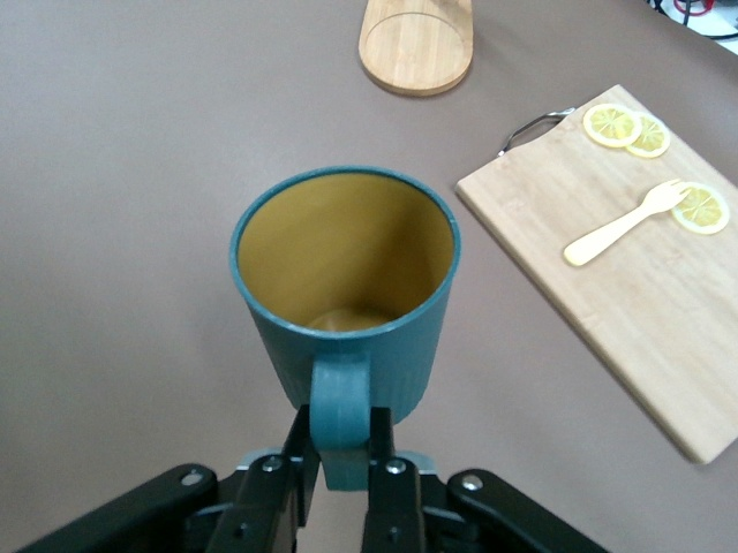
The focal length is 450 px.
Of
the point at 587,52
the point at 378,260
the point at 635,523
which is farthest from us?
the point at 587,52

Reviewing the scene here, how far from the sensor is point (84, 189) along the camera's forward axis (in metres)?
0.47

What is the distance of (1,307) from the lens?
16.53 inches

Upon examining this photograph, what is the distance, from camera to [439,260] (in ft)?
0.59

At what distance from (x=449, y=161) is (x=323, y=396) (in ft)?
1.32

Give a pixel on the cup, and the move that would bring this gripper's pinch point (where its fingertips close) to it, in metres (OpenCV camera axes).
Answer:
[347,265], offset (-0.002, -0.070, 0.052)

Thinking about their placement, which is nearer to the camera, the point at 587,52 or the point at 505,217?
the point at 505,217

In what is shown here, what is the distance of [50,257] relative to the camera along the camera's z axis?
440 mm

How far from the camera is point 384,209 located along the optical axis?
19.1 centimetres

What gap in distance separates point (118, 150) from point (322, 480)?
16.06 inches

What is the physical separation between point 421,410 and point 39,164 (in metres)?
0.48

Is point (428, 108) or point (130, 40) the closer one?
point (428, 108)

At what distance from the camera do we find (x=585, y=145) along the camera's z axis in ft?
1.56

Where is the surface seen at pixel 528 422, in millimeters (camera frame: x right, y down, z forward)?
(135, 122, 386)

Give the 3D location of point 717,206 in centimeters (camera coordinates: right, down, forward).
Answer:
(34.8, -7.5, 44.7)

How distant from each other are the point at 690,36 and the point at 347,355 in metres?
0.67

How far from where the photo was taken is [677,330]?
0.40 meters

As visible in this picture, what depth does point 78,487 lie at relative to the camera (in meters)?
0.36
